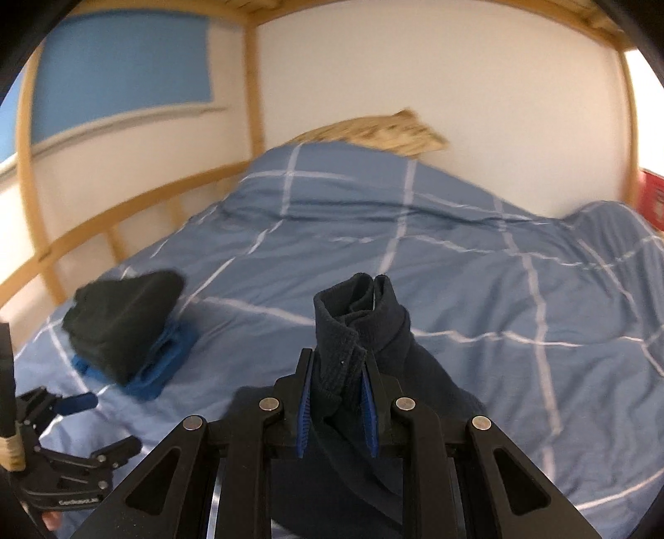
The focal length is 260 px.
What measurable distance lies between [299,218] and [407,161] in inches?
13.93

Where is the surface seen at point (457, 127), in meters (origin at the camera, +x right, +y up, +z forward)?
(0.481, 0.622, 0.784)

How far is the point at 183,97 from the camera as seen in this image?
717mm

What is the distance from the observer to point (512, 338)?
306 millimetres

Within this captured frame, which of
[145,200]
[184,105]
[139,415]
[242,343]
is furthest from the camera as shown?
[184,105]

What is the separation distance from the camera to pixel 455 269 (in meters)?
0.436

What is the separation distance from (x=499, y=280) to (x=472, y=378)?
0.734 feet

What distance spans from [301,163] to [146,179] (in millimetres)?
627

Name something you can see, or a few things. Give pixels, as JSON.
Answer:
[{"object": "pants", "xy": [353, 327]}]

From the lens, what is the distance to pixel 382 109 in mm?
863

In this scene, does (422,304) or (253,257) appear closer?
(422,304)

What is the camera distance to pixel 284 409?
7.3 cm

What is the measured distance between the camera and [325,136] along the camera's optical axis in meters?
0.699

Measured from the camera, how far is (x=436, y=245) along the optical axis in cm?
52.7

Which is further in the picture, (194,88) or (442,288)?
(194,88)

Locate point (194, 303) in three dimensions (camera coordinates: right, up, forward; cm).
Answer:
(-26.0, -3.3, 42.5)

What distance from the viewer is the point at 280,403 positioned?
7.4 cm

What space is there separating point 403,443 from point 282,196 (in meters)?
0.723
